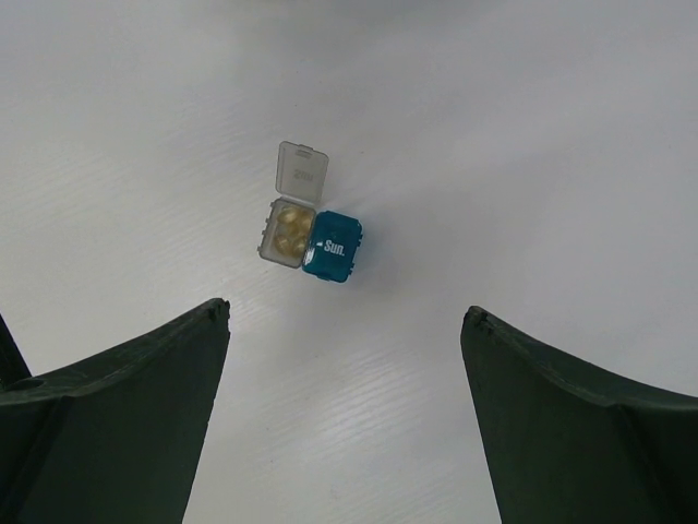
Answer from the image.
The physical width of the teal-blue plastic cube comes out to 0.028 m.
